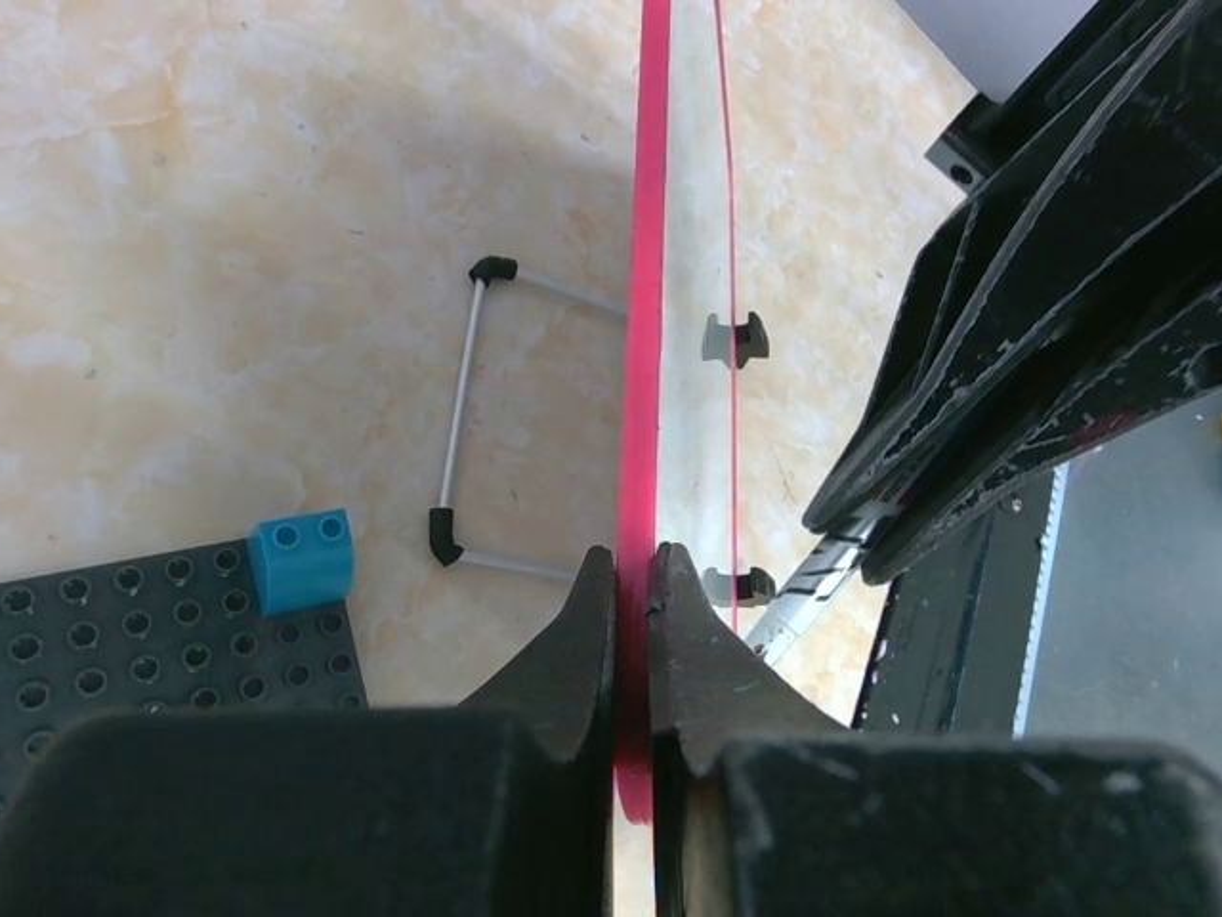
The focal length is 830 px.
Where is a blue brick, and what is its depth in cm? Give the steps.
Location: (302, 553)
Endpoints: (252, 572), (353, 549)
Size in pixels = sqrt((353 - 252)**2 + (572 - 549)**2) = 104 px
True size ~ 3.5 cm
Distance from the camera = focal length * true size / size in pixels = 830 * 3.5 / 104 = 27.9 cm
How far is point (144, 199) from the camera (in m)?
0.340
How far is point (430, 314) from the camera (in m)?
0.394
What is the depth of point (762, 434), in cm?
48.6
